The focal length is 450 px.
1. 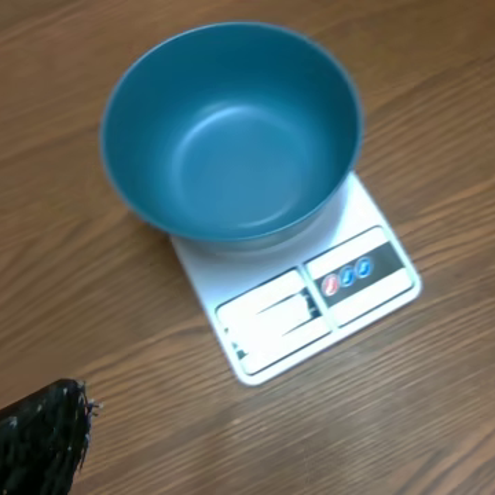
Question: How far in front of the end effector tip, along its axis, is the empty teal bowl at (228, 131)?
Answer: 28.6 cm

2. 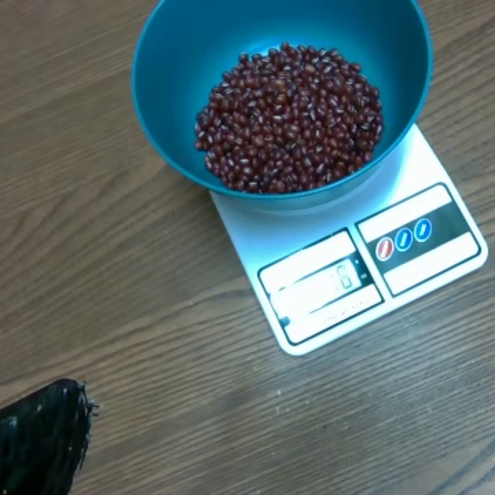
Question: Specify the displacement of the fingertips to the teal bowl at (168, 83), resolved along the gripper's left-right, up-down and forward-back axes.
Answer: 8.5 cm to the left, then 4.3 cm up, then 22.2 cm forward

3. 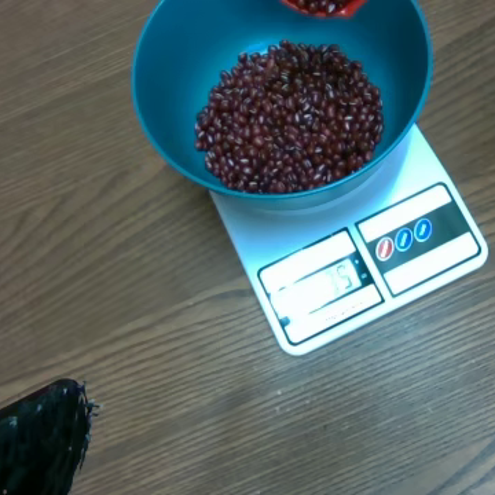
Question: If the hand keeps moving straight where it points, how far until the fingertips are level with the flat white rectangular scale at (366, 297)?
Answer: 17.8 cm

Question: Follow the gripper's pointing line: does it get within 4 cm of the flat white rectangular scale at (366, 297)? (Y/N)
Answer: N

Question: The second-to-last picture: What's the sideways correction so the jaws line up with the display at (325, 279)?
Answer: 1.4 cm to the right

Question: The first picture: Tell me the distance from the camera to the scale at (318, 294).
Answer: 33.0 cm

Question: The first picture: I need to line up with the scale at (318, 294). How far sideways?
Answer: 1.0 cm to the right

